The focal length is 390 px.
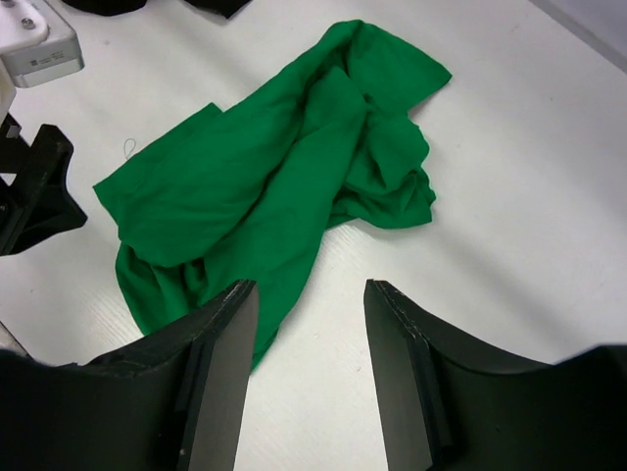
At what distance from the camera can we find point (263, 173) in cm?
38.9

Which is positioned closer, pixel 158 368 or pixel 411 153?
pixel 158 368

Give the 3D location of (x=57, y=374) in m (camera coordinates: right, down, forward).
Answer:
(-0.026, 0.015, 0.040)

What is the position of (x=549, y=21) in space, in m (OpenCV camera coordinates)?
(0.298, -0.265, 0.475)

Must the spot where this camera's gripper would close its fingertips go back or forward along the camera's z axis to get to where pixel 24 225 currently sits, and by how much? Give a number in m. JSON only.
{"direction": "forward", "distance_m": 0.109}

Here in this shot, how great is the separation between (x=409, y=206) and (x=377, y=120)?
3.87 inches

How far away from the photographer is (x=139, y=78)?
45.5cm

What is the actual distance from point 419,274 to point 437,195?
9.0cm

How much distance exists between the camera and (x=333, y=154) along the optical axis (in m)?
0.393

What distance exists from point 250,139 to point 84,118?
217mm

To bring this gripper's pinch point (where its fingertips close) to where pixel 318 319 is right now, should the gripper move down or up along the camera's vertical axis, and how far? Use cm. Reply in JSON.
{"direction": "down", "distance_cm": 6.7}

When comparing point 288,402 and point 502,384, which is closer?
point 502,384

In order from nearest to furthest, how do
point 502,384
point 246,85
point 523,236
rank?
1. point 502,384
2. point 523,236
3. point 246,85

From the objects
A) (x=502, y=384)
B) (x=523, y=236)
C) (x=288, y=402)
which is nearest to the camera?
(x=502, y=384)

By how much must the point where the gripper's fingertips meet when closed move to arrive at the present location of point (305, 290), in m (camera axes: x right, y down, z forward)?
(-0.005, 0.039, 0.256)

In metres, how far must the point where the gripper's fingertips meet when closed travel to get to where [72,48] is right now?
0.195

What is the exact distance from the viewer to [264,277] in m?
0.364

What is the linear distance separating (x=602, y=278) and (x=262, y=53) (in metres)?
0.460

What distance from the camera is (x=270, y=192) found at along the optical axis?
40.0 centimetres

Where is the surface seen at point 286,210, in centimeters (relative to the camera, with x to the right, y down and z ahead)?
(-2.4, -2.4, 38.9)

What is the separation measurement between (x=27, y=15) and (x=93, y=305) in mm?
283

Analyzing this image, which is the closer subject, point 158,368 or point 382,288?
point 158,368

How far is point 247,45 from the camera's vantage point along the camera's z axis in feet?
1.526

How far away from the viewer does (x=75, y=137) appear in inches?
17.23

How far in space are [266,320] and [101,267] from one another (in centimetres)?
19.1

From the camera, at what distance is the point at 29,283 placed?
0.403 metres

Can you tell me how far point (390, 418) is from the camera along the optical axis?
103mm
